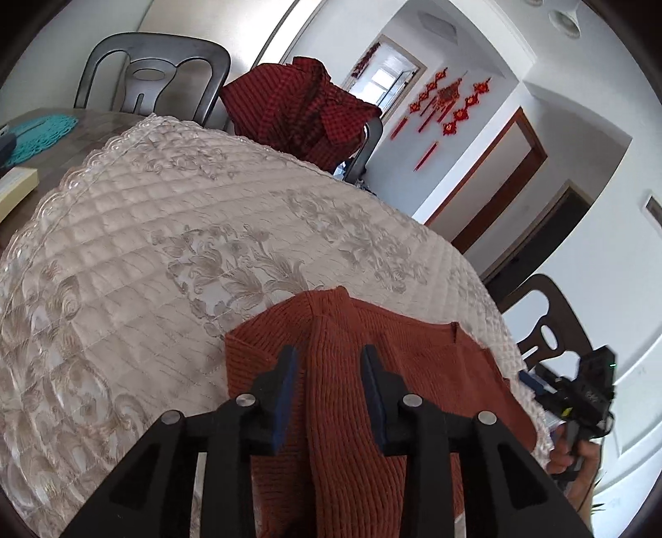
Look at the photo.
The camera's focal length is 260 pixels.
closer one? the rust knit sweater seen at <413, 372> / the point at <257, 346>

The point at <257, 346> is closer to the camera.

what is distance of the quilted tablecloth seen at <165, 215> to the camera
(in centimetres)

19.2 cm, roughly.

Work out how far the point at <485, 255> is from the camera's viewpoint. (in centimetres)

The camera is 253.3 cm from the point at <485, 255>.

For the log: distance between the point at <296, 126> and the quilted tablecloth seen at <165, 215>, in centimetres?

Close to 52.3 cm.

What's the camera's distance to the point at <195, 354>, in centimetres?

Roughly 13.7 cm from the viewpoint.

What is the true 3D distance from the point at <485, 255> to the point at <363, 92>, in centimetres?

Approximately 263.9 cm.

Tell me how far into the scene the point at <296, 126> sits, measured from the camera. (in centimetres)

Close to 57.4 cm.

